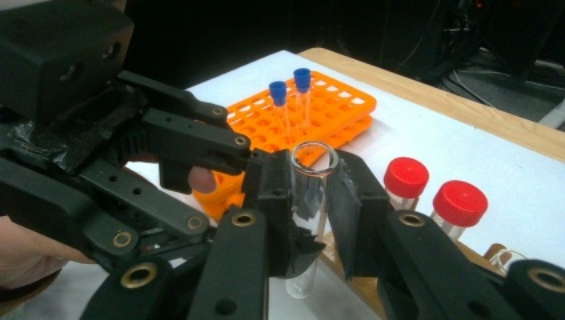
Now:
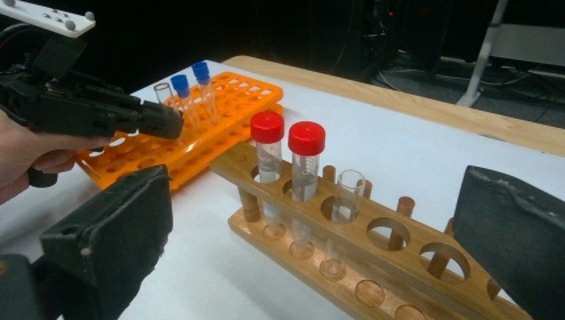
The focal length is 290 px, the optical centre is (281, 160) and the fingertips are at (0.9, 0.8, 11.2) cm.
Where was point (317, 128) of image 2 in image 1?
[478, 195]
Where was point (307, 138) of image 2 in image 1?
[466, 207]
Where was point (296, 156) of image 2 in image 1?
[450, 225]
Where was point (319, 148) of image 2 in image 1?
[476, 220]
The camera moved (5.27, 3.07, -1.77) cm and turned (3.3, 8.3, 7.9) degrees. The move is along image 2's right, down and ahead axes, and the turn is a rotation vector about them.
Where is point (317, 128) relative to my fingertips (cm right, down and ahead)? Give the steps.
Match in image 1: (478, 195)
Lens distortion: small
Corrected for the turn = (478, 195) rotated by (-3.3, -8.3, -7.9) degrees = (426, 186)
Disparity in x = 426 − 317 = 109 px
Pixels from centre = 426 − 281 = 145 px
Depth = (focal length × move right − pixels from centre × move ahead) / disparity = (290 × 5.27 − 145 × (-1.77)) / 109 = (1528.3 − (-256.65)) / 109 = 1784.95 / 109 = 16.4 cm
Right of the camera = (x − centre x) × depth / focal length = (317 − 281) × 16.4 / 290 = 2.0 cm
Down from the camera = (y − centre y) × depth / focal length = (128 − 160) × 16.4 / 290 = -1.8 cm
From the fingertips = (right, down, depth) − fingertips = (2.0, -1.8, 16.4) − (0.9, 0.8, 11.2) = (1.1, -2.6, 5.2) cm
Between the fingers? no
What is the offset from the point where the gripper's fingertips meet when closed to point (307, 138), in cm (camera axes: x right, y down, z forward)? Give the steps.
Match in image 1: (466, 207)
Lens distortion: small
Corrected for the turn = (466, 207) rotated by (-3.3, -8.3, -7.9) degrees = (418, 199)
Disparity in x = 418 − 307 = 111 px
Pixels from centre = 418 − 281 = 137 px
Depth = (focal length × move right − pixels from centre × move ahead) / disparity = (290 × 5.27 − 137 × (-1.77)) / 111 = (1528.3 − (-242.49)) / 111 = 1770.79 / 111 = 16.0 cm
Right of the camera = (x − centre x) × depth / focal length = (307 − 281) × 16.0 / 290 = 1.4 cm
Down from the camera = (y − centre y) × depth / focal length = (138 − 160) × 16.0 / 290 = -1.2 cm
From the fingertips = (right, down, depth) − fingertips = (1.4, -1.2, 16.0) − (0.9, 0.8, 11.2) = (0.5, -2.0, 4.8) cm
Between the fingers? no
